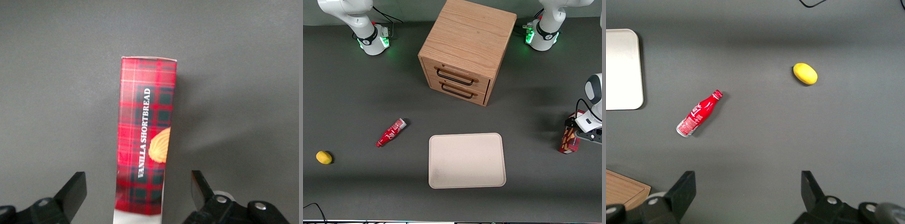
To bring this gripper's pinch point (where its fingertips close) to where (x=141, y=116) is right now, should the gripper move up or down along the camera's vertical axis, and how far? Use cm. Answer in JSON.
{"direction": "up", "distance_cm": 5.1}

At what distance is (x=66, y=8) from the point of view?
0.229m

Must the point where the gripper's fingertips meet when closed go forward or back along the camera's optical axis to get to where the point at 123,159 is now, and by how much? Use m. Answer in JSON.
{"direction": "back", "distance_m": 0.025}

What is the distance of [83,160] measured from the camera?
0.249 meters

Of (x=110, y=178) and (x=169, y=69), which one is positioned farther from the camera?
(x=110, y=178)

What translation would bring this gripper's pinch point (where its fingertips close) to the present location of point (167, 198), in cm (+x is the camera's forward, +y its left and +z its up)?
(8.1, -3.5, -6.2)

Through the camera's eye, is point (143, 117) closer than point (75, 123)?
Yes

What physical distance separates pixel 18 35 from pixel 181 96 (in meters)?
0.228

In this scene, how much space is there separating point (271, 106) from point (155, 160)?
172 mm

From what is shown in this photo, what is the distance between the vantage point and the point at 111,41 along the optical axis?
0.228m

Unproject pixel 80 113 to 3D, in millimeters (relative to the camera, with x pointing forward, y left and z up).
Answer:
(242, 95, 1)

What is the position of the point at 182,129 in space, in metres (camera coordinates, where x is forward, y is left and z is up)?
(0.233, -0.040, -0.019)

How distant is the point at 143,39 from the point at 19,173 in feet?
0.842

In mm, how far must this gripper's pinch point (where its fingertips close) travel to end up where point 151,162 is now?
33

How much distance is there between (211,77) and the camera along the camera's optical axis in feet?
0.731

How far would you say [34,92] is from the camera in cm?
24.5

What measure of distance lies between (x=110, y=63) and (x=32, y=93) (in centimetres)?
11.6

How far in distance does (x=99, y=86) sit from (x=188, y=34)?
0.424 ft

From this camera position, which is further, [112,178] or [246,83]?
[112,178]

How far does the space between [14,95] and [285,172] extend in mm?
371

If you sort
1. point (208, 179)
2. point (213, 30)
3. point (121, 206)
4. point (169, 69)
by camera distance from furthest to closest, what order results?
point (208, 179)
point (213, 30)
point (121, 206)
point (169, 69)

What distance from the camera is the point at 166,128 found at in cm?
13.3

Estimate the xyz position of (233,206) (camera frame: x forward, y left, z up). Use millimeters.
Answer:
(99, -45, -51)

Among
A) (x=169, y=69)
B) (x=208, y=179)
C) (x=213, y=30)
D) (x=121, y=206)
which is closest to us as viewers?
(x=169, y=69)

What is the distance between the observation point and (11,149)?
25.7cm

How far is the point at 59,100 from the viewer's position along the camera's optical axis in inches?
9.56

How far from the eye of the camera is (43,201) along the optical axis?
10.3 cm
